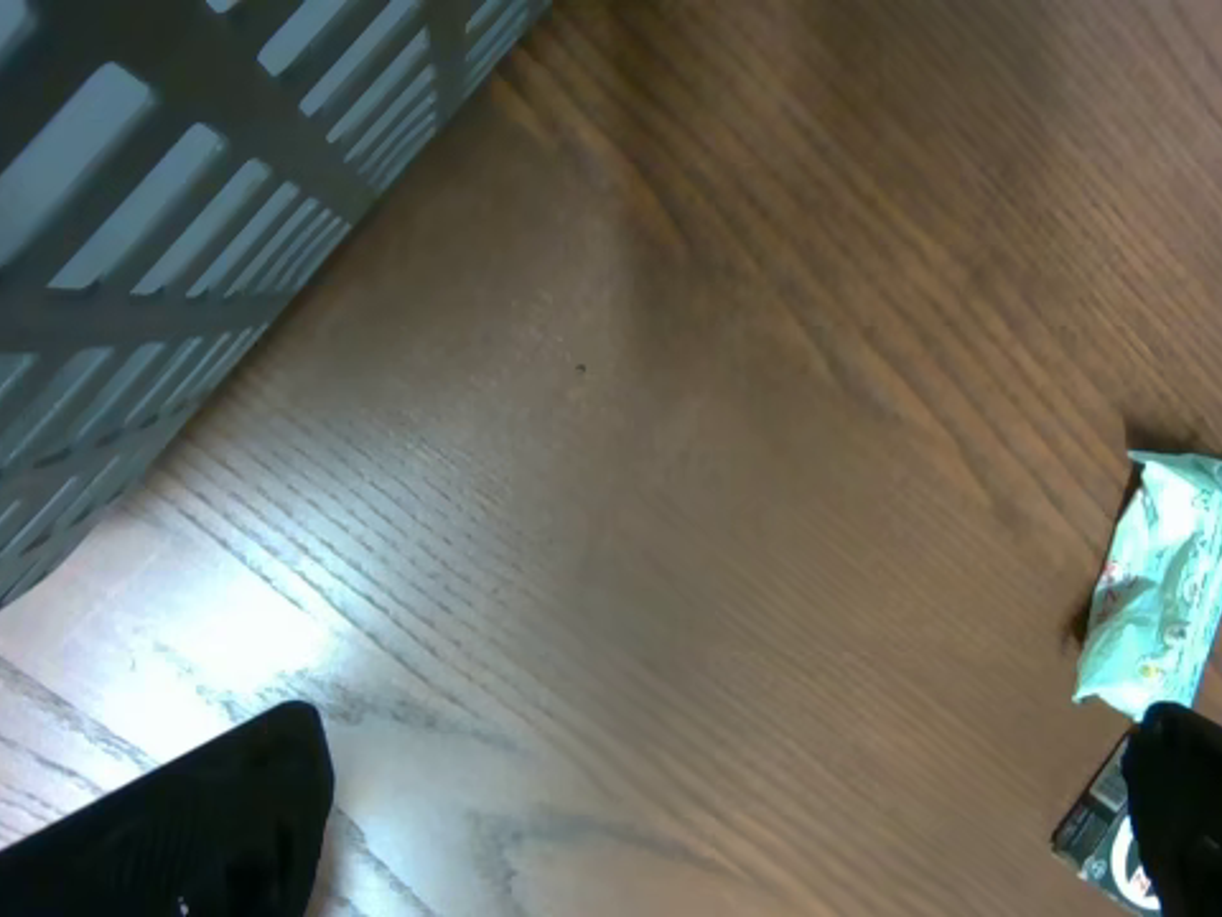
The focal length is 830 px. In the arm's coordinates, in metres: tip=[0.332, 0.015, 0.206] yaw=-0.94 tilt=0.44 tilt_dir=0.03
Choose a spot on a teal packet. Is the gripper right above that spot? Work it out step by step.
Teal packet: at (1187, 520)
Going straight down, the gripper lands at: (568, 496)
Gap right in the image ≈ 0.244 m
Gap up in the image ≈ -0.012 m
Image right, in the arm's axes = (cos(yaw), sin(yaw)) = (cos(-0.94), sin(-0.94)) = (0.590, -0.808)
Image up, in the arm's axes = (-sin(yaw), cos(yaw)) = (0.808, 0.590)
Move = gap right × image right + gap up × image up = 0.244 × (0.590, -0.808) + (-0.012) × (0.808, 0.590) = (0.134, -0.204) m
Target = tip + move = (0.332, 0.015) + (0.134, -0.204) = (0.466, -0.189) m
Length of the move = √(0.134² + (-0.204)²) = 0.244 m
Lined up (within 0.02 m)? 0.244 ≥ 0.02, so no
